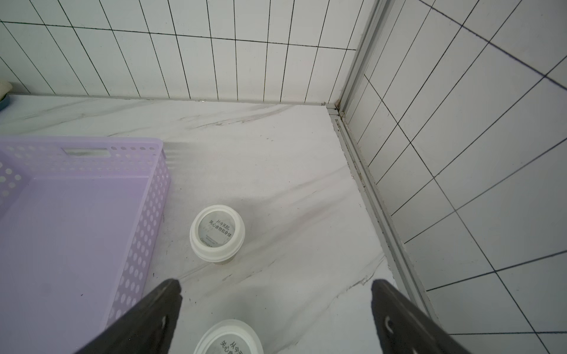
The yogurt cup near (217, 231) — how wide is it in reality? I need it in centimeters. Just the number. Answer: 6.9
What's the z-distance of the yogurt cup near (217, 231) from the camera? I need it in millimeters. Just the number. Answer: 270
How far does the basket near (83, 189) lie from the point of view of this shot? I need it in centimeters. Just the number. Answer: 34.9
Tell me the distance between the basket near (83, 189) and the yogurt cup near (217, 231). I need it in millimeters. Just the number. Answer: 275
